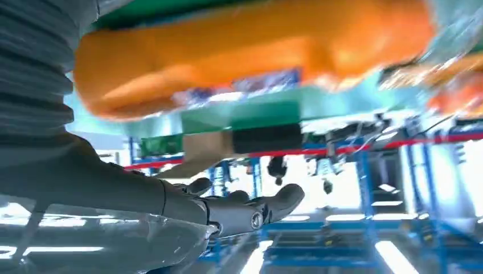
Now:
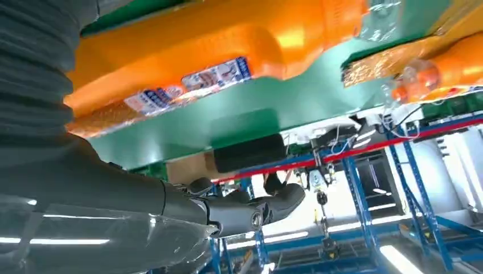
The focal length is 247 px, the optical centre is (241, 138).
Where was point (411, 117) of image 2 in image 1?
[440, 125]
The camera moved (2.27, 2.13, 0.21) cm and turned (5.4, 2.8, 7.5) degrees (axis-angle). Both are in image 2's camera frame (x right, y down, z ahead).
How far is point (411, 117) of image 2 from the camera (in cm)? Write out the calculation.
In image 1: (440, 125)
Lens distortion: small
Corrected for the turn = (440, 125) rotated by (-5.4, -2.8, -7.5) degrees = (418, 124)
Shift in x = 418 − 411 = 7 px, too small to triangulate
Depth ≈ 73.9 cm
